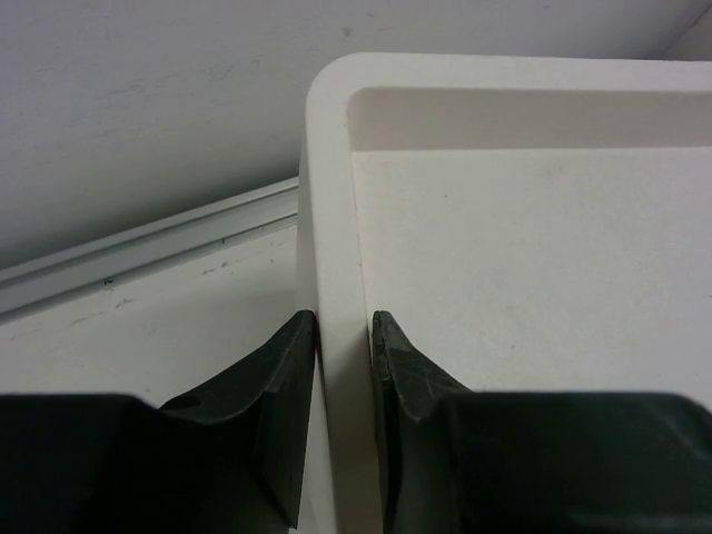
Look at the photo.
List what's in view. Two black gripper fingers, a white panel or tray with a raised rounded rim, a pale rail or strip, and whitish scuffed surfaces behind.
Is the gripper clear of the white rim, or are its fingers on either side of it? On either side of the rim.
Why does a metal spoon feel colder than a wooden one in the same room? Metal conducts heat away from your hand faster than wood does, so it feels colder at the same temperature.
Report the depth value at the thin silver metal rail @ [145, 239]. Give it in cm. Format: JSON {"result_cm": 41.0}
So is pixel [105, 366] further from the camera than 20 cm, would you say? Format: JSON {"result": true}
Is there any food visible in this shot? No, none visible.
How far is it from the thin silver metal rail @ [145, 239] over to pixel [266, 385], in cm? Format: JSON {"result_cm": 37.8}
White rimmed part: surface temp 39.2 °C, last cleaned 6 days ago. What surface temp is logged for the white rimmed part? The logged surface temp is 39.2 °C.
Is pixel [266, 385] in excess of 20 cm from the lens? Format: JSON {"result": false}
